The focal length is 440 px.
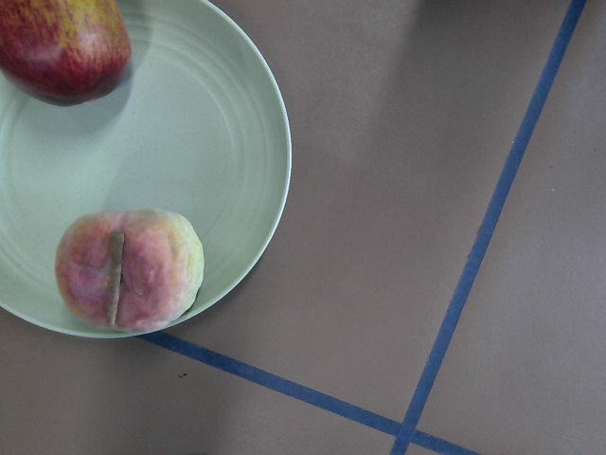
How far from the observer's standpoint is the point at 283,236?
302 mm

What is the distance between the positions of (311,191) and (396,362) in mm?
133

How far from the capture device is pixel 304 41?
0.997ft

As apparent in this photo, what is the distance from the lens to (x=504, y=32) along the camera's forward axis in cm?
31.0

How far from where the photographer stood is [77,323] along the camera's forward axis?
0.885 feet

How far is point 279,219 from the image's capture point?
27.9cm

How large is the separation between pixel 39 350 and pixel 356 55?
29.6 centimetres

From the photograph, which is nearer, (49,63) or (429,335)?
(49,63)

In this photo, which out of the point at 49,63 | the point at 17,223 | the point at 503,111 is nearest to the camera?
the point at 49,63

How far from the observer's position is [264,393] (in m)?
0.303

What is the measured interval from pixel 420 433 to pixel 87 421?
9.06 inches

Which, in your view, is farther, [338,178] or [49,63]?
[338,178]

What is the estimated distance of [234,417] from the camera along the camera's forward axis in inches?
11.89

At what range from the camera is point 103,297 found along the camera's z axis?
23.4 cm

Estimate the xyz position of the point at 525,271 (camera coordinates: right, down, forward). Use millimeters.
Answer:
(157, 32, 311)

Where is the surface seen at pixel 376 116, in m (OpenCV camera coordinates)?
(0.050, -0.077, 0.306)

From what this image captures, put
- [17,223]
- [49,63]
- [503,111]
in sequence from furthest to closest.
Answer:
[503,111], [17,223], [49,63]

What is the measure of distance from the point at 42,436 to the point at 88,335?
0.304 feet

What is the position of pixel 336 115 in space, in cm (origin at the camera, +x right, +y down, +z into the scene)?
(2.3, -7.7, 30.4)

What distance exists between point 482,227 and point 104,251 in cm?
24.4

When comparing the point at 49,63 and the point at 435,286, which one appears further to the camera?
the point at 435,286

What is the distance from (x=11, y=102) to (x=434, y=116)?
0.926ft

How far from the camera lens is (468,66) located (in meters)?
0.309
